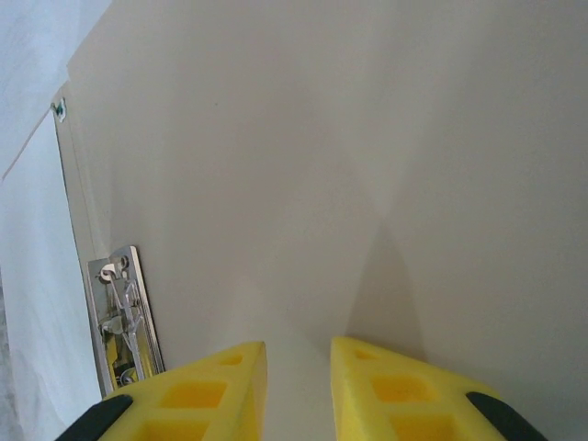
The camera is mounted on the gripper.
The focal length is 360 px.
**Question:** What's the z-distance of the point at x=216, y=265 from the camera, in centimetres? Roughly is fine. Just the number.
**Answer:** 13

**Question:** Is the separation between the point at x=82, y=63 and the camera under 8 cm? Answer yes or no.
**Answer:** no

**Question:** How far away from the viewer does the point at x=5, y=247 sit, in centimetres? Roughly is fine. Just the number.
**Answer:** 33

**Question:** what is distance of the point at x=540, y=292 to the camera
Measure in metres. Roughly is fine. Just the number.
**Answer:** 0.06

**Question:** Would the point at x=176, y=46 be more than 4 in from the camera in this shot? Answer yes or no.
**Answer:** yes

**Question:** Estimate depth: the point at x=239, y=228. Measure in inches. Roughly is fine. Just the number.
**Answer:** 5

